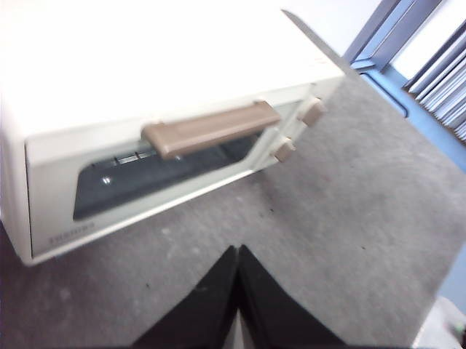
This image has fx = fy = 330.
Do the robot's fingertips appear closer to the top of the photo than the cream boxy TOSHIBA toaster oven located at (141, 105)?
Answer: No.
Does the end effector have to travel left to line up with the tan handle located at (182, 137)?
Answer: Yes.
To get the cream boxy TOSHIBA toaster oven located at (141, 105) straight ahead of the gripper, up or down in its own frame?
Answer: Up.
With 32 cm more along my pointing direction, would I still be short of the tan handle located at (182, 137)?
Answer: No.
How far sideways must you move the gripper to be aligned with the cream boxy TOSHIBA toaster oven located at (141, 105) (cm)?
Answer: 6.9 cm to the left.
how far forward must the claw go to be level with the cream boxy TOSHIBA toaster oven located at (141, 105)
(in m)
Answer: 0.129 m.
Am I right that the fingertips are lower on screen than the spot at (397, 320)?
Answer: No.
